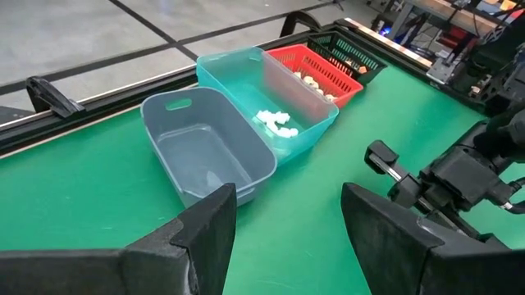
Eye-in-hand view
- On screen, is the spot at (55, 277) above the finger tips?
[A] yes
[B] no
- [B]
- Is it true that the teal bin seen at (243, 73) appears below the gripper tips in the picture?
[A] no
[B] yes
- [A]
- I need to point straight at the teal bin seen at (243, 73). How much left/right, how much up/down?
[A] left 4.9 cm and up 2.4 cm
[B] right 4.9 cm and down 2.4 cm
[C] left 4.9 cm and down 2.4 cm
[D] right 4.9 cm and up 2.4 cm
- [A]
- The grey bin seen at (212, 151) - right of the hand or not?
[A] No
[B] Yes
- [A]
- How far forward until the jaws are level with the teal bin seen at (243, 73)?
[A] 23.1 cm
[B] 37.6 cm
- [B]
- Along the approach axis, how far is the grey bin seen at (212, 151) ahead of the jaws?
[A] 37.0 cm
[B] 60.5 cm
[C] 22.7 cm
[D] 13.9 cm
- [C]
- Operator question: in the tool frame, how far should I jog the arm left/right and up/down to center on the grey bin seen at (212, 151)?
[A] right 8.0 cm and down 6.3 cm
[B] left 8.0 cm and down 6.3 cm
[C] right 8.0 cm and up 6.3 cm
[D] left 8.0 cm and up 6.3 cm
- [B]
